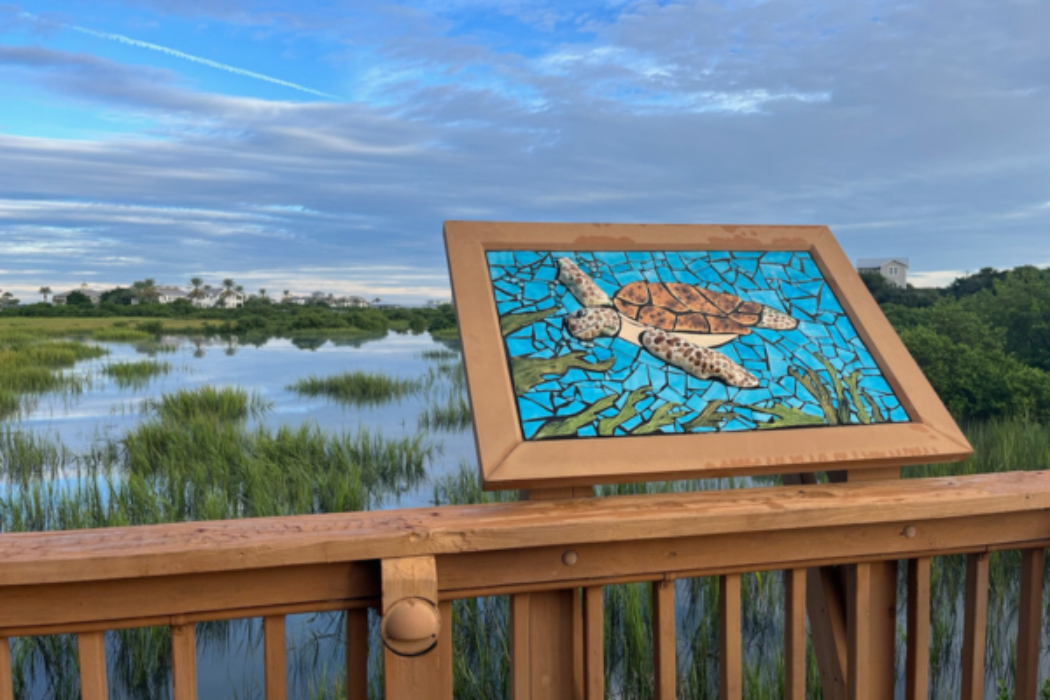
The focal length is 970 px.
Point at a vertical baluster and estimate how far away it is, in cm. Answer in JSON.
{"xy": [445, 653], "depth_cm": 166.5}
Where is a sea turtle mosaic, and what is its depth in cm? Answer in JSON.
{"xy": [681, 342], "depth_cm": 189.1}
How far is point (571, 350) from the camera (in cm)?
185.0
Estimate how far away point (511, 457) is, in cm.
167.0
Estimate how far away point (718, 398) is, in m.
1.835
